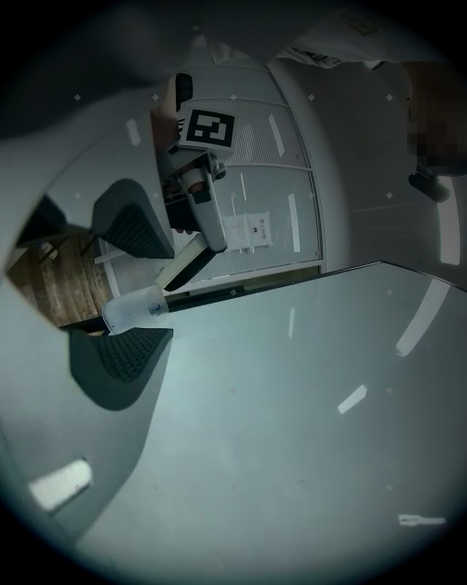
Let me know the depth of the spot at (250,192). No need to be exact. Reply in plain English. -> About 114 cm.
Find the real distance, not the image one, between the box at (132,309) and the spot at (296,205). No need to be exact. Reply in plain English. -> They're about 164 cm apart.
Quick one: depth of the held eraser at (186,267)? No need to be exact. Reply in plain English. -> 20 cm from the camera.
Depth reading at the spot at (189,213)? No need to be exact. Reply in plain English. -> The depth is 17 cm.
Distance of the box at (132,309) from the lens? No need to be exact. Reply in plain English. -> Depth: 19 cm.
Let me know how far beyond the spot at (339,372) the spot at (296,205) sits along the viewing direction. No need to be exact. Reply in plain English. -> Estimated 115 cm.
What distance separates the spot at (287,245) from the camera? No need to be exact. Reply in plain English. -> 134 cm.
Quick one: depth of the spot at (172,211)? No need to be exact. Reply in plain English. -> The spot at (172,211) sits about 17 cm away.
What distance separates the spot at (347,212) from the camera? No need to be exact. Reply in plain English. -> 135 cm from the camera.
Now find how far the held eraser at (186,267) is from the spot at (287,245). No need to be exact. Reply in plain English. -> It comes to 138 cm.
